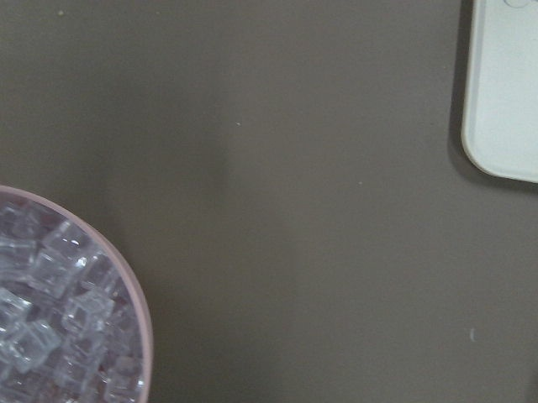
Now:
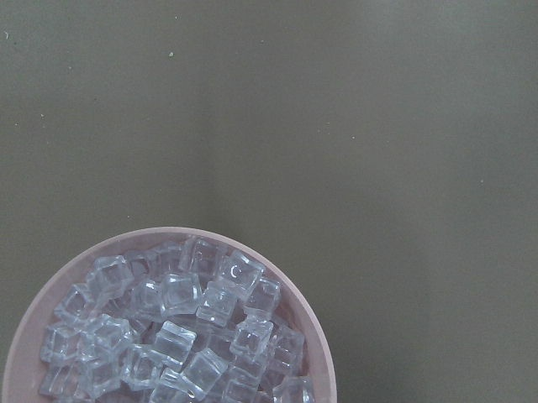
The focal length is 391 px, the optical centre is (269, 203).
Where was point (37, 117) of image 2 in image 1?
out of view
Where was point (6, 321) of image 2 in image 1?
out of view
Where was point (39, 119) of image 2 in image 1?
out of view
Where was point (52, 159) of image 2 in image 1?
out of view
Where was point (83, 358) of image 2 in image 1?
out of view
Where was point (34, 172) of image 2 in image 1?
out of view
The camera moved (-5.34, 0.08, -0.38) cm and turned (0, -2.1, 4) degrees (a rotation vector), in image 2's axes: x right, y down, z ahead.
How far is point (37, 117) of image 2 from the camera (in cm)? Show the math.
In image 1: out of view, so can't triangulate
Depth ≈ 34.7 cm
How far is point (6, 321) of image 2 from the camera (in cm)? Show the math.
In image 1: out of view, so can't triangulate
Depth ≈ 33.3 cm
